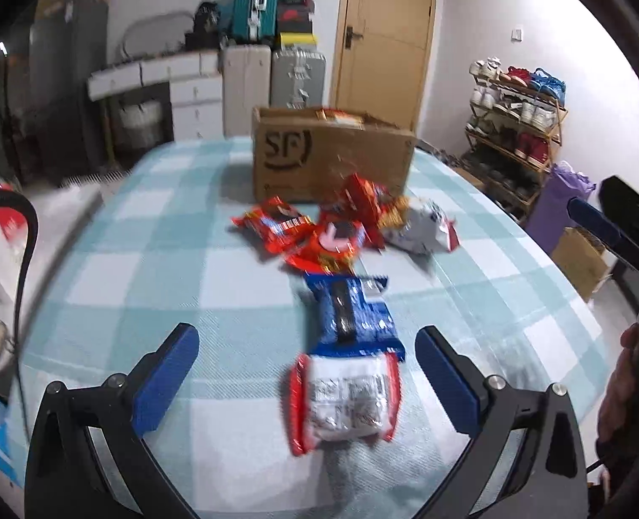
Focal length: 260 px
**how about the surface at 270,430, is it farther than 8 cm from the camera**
yes

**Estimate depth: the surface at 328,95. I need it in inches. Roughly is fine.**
Maybe 89 in.

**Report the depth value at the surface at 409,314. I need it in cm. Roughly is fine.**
Somewhere near 25 cm.

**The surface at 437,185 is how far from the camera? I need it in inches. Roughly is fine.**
Close to 21 in.

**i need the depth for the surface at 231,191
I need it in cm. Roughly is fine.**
40 cm, roughly.

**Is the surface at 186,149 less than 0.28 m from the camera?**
no

